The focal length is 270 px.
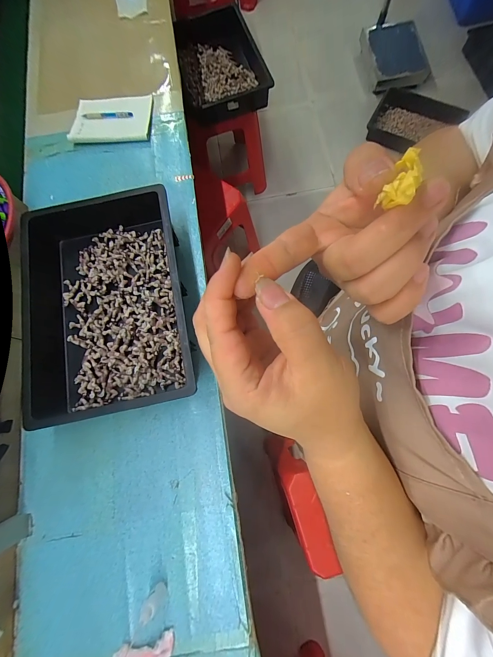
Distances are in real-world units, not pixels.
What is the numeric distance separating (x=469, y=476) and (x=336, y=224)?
15.3 cm

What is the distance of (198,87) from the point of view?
1.066 m

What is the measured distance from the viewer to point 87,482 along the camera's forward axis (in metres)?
0.531

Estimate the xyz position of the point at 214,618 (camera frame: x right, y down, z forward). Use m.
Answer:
(-0.057, 0.508, 0.471)

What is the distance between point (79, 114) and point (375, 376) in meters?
1.007

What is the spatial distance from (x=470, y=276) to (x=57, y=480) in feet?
2.324

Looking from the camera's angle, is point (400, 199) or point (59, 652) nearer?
point (400, 199)

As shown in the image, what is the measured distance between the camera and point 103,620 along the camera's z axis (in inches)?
18.67

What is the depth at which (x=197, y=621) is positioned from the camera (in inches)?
18.56

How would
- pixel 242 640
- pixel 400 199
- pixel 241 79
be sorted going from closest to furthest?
1. pixel 400 199
2. pixel 242 640
3. pixel 241 79

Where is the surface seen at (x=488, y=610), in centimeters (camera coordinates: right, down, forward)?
(10.5, 12.3, 11.7)

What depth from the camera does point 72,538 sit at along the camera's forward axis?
50.5 cm

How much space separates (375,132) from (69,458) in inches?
79.53

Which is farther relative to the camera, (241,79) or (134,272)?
(241,79)

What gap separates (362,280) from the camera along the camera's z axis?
0.139 meters

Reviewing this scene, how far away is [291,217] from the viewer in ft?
5.077

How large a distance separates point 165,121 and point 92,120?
0.638 ft

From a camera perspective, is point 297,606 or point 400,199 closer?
point 400,199

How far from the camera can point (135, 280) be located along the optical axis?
1.999 feet

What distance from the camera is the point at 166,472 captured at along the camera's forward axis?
52.5 centimetres

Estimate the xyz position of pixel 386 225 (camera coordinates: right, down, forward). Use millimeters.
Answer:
(65, -48, 125)

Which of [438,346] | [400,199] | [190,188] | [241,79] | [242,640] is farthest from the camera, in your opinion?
[241,79]

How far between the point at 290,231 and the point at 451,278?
9.9 cm
